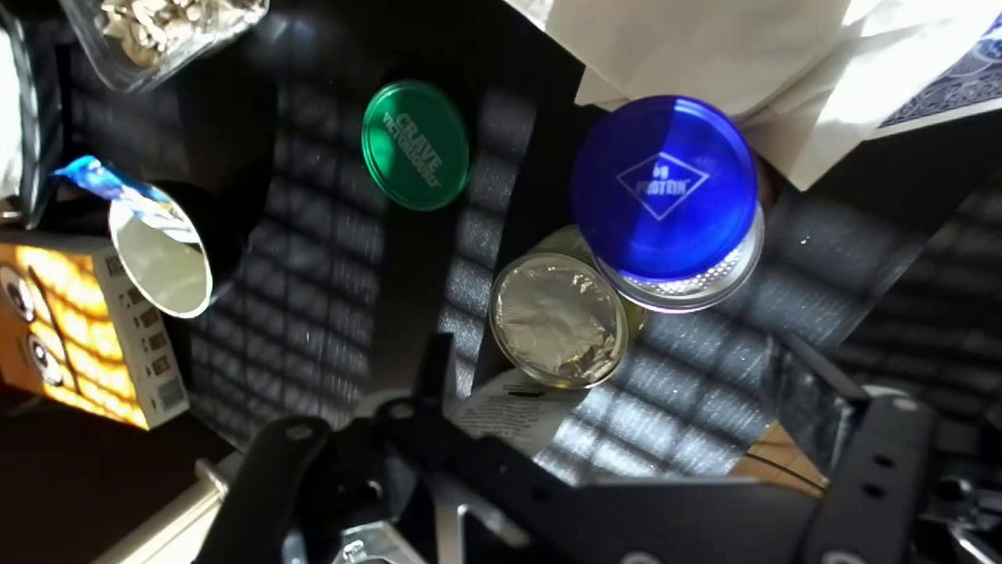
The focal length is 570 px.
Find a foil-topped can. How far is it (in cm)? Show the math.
Location: (559, 320)
Opposite edges: (508, 264), (607, 376)
Apparent span = √((607 - 508)² + (376 - 264)²) = 149 px
Real span ≈ 8.6 cm
Depth = focal length · real span / apparent span = 570 · 8.6 / 149 = 32.9 cm
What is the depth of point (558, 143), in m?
0.36
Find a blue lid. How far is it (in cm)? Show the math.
Location: (666, 189)
Opposite edges: (664, 96), (664, 280)
Apparent span = 280 - 96 = 184 px
Real span ≈ 6.8 cm
Depth = focal length · real span / apparent span = 570 · 6.8 / 184 = 21.1 cm
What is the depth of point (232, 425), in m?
0.65
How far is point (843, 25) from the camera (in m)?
0.25
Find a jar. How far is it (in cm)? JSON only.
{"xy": [705, 289], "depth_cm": 27.6}
